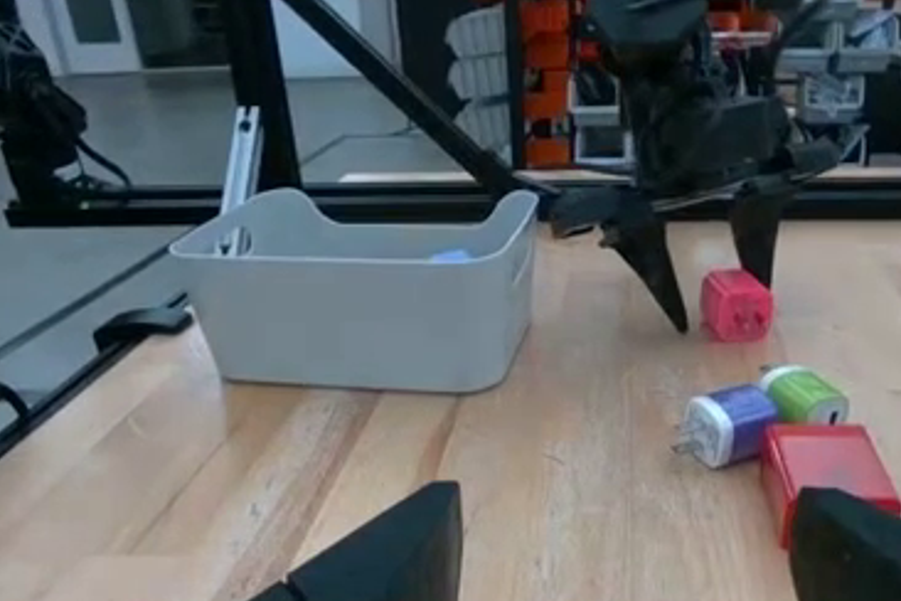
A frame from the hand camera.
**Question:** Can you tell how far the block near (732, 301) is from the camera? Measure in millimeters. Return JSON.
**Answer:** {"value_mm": 499}

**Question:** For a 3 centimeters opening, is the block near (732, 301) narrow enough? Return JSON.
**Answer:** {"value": false}

